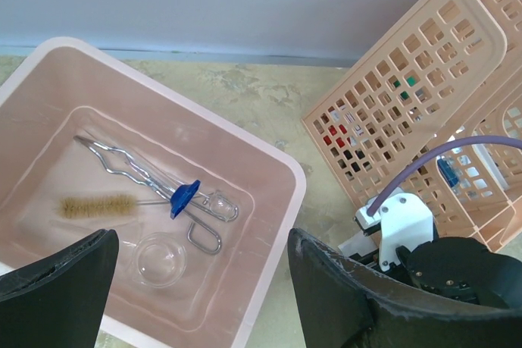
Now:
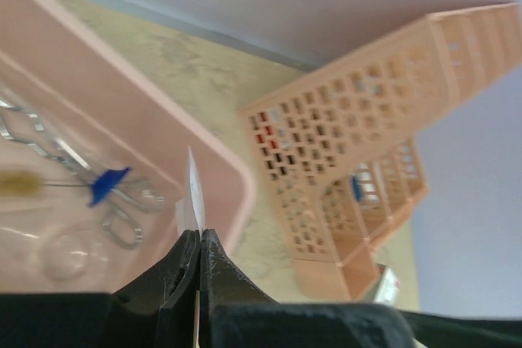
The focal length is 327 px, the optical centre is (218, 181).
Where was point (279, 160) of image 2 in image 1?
[349, 157]
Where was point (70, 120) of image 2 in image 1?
[152, 151]
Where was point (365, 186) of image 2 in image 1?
[467, 171]
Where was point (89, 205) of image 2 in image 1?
[173, 217]
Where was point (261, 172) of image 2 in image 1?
[338, 174]
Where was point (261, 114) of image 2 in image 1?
[323, 116]
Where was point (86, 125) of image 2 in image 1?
[164, 153]
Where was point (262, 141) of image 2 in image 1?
[330, 142]
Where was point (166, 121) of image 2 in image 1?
[214, 133]
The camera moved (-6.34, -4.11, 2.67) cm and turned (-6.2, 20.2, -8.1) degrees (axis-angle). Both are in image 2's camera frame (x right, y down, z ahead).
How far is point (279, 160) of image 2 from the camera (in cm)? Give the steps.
In image 1: (349, 157)
Lens distortion: small
Without the rotation = (349, 157) rotated by (6.2, -20.2, 8.1) degrees = (233, 134)
Parallax in x = 233 − 279 = -46 px
Pixels from centre = 233 − 218 = 15 px
Depth = (focal length × move right − pixels from centre × move ahead) ÷ parallax = (327 × (-6.34) − 15 × 2.67) ÷ (-46) = (-2073.18 − 40.05) ÷ (-46) = -2113.23 ÷ (-46) = 45.9 cm
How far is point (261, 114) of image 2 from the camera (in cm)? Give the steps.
In image 1: (323, 116)
Lens distortion: small
Without the rotation = (323, 116) rotated by (6.2, -20.2, 8.1) degrees = (216, 90)
Parallax in x = 216 − 261 = -45 px
Pixels from centre = 216 − 218 = -2 px
Depth = (focal length × move right − pixels from centre × move ahead) ÷ parallax = (327 × (-6.34) − (-2) × 2.67) ÷ (-45) = (-2073.18 − (-5.34)) ÷ (-45) = -2067.84 ÷ (-45) = 46.0 cm
